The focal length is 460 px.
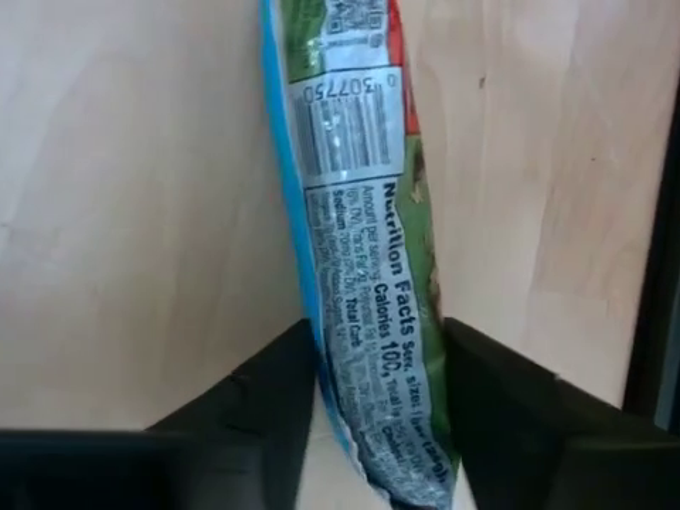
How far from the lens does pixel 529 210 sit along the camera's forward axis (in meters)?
0.116

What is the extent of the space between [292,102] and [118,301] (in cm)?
4.7

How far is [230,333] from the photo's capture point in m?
0.089

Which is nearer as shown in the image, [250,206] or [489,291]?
[250,206]

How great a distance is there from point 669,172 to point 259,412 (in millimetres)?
136

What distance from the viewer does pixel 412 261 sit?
3.00 inches

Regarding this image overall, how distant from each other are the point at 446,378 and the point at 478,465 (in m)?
0.016

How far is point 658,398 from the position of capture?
0.135 m

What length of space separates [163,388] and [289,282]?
3.1 cm

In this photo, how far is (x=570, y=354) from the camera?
0.404 ft

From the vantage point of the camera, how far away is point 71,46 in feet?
0.253

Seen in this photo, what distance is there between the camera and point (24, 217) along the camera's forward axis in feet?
0.247

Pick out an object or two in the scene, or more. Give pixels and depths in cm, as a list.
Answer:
- granola bar (356, 213): 7.4 cm

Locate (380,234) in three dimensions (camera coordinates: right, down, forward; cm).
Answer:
(0.6, -0.3, 7.5)

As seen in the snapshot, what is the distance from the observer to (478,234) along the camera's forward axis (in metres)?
0.110

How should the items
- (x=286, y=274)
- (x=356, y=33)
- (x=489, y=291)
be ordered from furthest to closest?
(x=489, y=291) > (x=286, y=274) > (x=356, y=33)

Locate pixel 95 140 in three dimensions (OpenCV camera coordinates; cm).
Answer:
(-4.3, -2.0, 7.9)

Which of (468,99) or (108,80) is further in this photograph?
(468,99)
